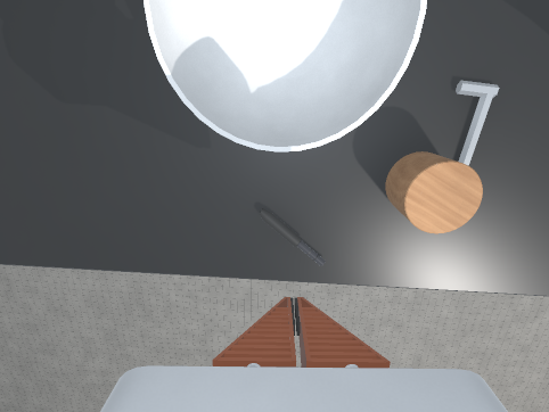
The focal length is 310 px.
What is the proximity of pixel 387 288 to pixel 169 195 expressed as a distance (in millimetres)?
952

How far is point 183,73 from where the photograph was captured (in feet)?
0.624

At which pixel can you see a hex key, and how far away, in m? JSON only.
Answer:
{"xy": [478, 115], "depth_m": 0.217}

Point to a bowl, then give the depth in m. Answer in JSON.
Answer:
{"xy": [285, 40], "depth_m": 0.214}

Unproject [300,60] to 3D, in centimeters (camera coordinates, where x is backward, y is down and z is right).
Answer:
(-21.7, -9.8, 1.8)

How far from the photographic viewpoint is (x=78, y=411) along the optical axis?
1.303 metres

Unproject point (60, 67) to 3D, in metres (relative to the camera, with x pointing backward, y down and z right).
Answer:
(-0.233, -0.099, -0.155)

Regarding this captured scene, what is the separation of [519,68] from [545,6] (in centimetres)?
3.6

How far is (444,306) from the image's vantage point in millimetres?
1031

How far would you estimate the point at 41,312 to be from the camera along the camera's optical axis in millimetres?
1148

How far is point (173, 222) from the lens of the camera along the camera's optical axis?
0.263m

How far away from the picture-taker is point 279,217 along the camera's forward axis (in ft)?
0.838

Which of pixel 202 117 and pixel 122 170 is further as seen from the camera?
pixel 122 170

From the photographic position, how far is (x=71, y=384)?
125.4 centimetres

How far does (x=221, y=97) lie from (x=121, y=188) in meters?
0.119

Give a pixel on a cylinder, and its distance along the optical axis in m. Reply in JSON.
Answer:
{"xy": [434, 191], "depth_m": 0.195}

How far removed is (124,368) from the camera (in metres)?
1.208

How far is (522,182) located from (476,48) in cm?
10.6
